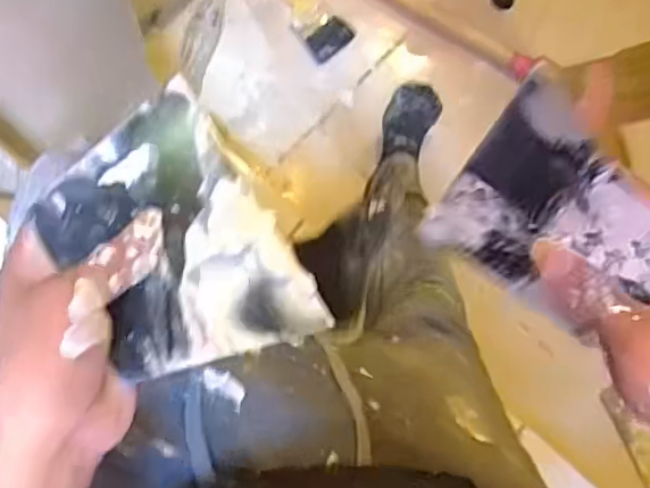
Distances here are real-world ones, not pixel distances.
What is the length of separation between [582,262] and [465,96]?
1.014 m

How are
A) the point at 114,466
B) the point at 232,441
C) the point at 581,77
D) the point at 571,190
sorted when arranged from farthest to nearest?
the point at 581,77
the point at 232,441
the point at 114,466
the point at 571,190

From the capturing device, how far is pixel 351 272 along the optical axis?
33.68 inches

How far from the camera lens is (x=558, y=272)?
0.301 meters

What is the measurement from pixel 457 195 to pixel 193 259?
0.131m

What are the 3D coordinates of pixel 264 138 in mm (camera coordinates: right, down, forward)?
(-110, -188, 1201)

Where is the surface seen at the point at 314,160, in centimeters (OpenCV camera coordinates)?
(-2.0, -14.2, 116.7)

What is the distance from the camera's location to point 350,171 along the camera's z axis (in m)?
1.220

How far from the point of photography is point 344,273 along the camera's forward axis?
85.4 centimetres

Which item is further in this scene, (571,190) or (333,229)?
(333,229)

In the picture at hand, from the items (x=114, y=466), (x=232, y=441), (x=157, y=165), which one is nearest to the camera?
(x=157, y=165)

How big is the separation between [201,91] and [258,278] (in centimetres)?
89.3

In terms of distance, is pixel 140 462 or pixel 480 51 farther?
pixel 480 51

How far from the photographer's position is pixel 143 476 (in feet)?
1.312

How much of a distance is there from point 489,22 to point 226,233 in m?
1.074

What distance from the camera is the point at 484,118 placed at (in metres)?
1.275

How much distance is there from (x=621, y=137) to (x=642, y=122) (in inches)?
1.59

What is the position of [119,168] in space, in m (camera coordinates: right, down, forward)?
(-0.097, -0.036, 0.314)

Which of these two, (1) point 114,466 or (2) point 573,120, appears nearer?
(1) point 114,466

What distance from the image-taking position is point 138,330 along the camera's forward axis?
11.67 inches

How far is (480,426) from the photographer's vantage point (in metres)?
0.583

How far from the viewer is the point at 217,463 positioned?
0.424m

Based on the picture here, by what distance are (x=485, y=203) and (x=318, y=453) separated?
0.228 m
